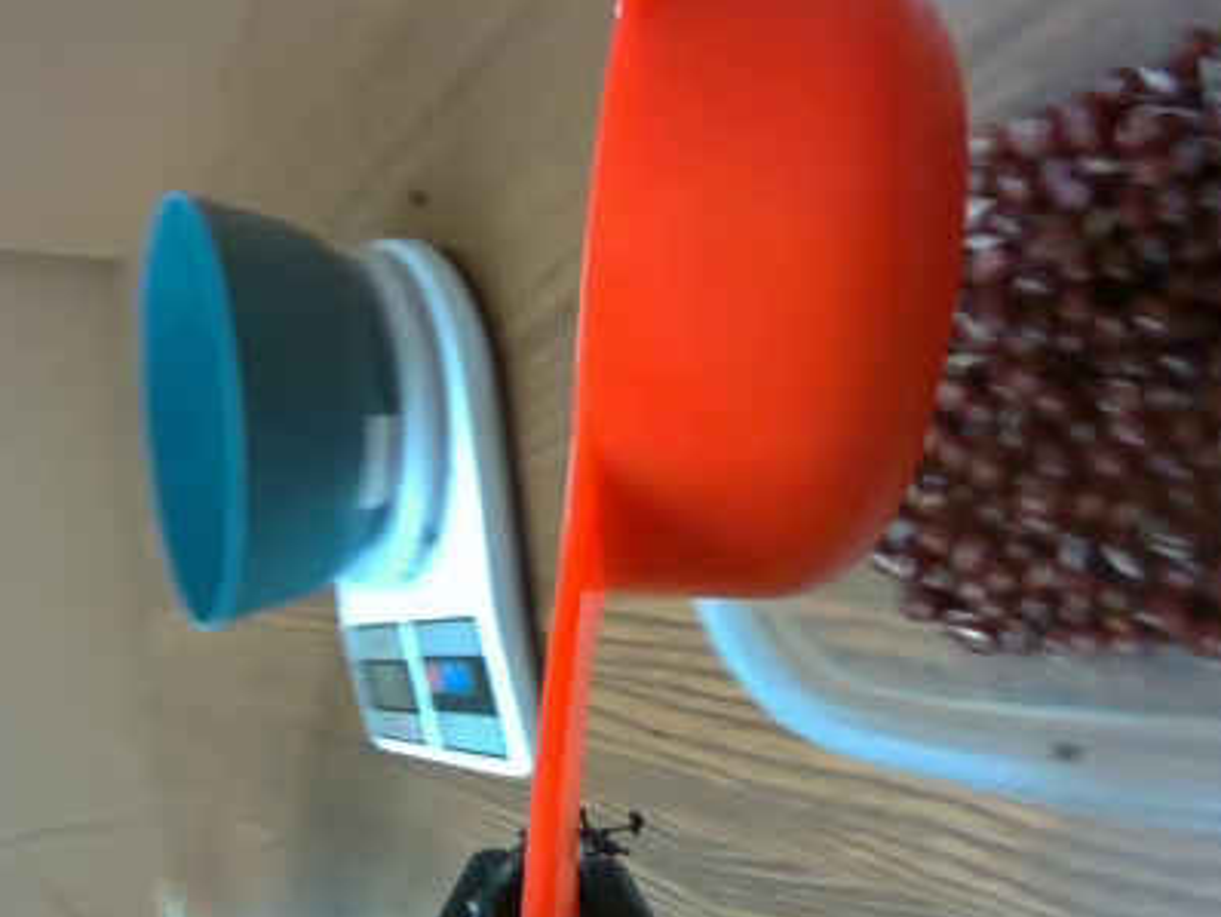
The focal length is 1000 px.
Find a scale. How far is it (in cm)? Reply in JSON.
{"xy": [427, 593], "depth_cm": 40.0}
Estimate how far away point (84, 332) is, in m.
1.06
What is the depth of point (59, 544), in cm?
105.5
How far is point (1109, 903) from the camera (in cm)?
19.4
